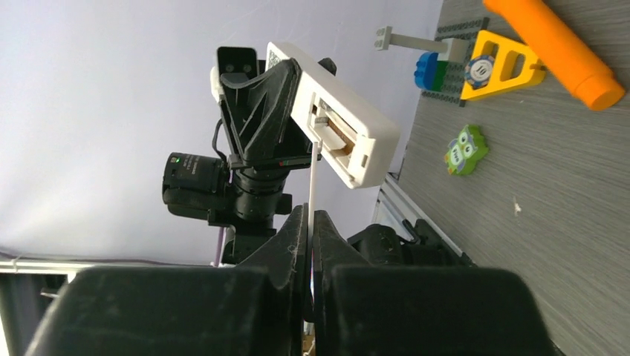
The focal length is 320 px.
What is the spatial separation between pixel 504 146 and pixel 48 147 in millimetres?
820

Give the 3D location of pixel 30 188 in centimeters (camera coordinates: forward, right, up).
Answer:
(67.2, -60.5, -1.9)

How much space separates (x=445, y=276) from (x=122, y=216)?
0.830 m

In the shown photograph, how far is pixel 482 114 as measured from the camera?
1.469 feet

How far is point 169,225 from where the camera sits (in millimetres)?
749

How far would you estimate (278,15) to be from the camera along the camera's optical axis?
618 mm

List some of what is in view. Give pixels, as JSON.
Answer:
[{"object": "thin white plate", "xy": [313, 179]}]

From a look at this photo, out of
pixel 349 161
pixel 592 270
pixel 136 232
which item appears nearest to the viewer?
pixel 349 161

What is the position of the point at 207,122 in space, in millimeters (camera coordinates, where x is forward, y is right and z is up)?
(674, -230, 120)

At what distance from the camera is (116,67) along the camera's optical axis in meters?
0.610

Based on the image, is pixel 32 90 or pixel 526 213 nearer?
pixel 526 213

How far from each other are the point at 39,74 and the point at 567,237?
854 mm

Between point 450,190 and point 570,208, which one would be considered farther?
point 450,190

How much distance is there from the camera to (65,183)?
67.8 centimetres

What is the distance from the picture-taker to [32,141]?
0.638 metres

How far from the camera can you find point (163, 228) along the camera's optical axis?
0.749 metres

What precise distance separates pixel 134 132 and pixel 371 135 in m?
0.660

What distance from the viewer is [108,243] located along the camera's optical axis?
0.744m
